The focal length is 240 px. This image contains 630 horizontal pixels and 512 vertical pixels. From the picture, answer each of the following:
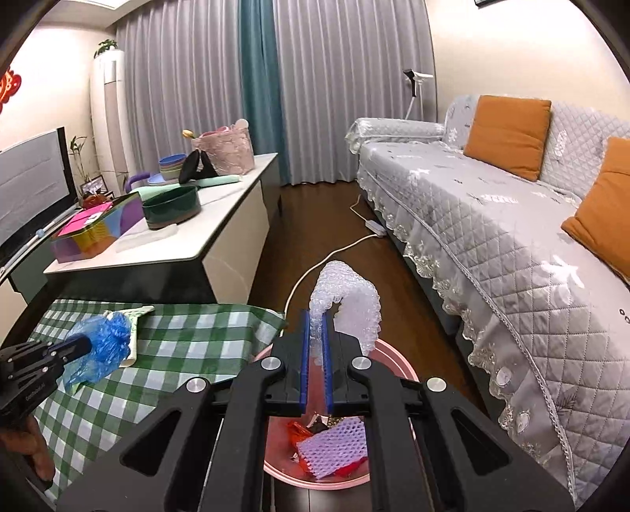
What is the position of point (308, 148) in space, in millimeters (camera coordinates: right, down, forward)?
(-59, -972, 1980)

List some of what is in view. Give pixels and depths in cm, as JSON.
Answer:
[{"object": "round pink bin", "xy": [397, 364], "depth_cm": 31.2}]

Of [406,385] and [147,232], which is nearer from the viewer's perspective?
[406,385]

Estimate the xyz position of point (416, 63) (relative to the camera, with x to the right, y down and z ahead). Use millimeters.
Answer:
(917, -1764, 1503)

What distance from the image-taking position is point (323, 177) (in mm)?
2131

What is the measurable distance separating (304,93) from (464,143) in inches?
52.83

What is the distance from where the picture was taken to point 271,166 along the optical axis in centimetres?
106.5

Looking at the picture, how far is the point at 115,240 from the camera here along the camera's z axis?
436 millimetres

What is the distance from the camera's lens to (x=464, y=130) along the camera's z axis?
1167 mm

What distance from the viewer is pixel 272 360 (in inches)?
3.09

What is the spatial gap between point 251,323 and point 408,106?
2.24 meters

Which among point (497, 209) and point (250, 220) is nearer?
point (497, 209)

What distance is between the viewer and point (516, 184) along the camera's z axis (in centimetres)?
59.3

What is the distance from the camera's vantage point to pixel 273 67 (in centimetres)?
153.3

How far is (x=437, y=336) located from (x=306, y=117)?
1.92 meters

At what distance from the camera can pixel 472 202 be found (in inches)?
17.49

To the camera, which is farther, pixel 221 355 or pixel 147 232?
pixel 147 232

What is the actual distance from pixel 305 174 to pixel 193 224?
5.949 ft
